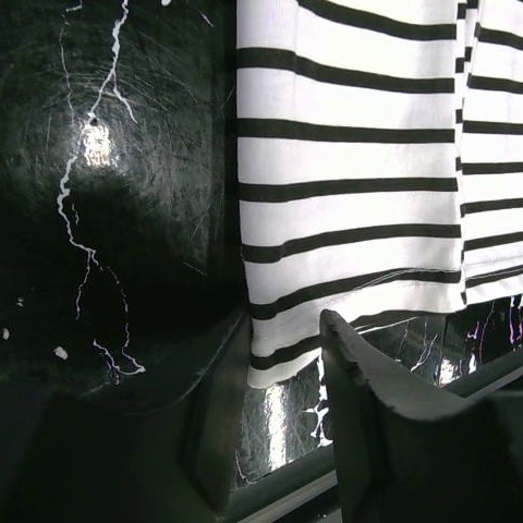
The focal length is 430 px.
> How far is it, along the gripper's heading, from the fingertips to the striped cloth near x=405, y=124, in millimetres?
around 67 millimetres
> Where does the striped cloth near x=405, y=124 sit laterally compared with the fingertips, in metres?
0.048 metres to the right
